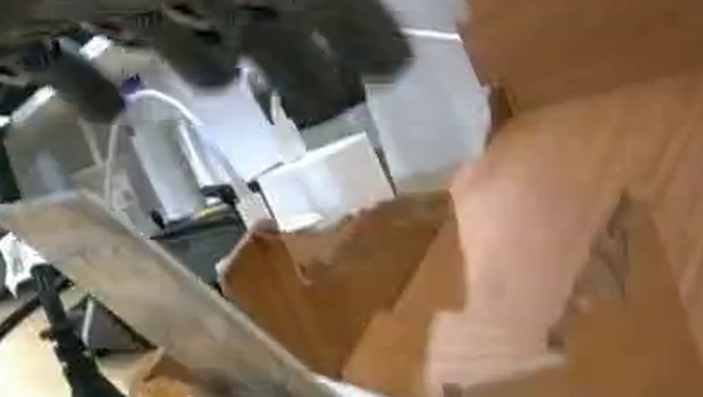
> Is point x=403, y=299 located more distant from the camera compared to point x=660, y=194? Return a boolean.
True
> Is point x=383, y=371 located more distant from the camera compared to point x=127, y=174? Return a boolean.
False
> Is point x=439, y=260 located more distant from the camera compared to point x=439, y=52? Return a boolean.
False
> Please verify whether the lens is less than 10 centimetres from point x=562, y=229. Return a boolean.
False
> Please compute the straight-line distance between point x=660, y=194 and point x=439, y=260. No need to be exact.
6 centimetres.
